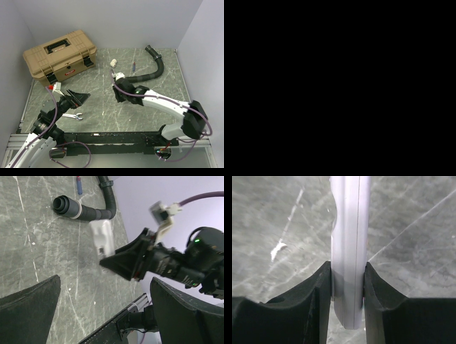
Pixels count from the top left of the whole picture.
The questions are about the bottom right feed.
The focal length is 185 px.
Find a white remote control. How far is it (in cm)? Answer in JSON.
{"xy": [350, 221], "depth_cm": 10.2}
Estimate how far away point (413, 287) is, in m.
0.264
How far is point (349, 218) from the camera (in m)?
0.101
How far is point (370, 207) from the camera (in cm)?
24.9
